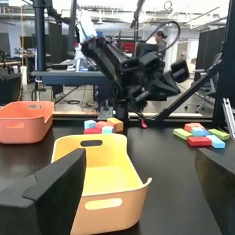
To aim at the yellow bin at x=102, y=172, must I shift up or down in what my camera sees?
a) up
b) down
b
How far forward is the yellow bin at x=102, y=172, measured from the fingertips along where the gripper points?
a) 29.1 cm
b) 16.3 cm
a
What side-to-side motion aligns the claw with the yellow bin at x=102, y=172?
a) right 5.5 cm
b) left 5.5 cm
b
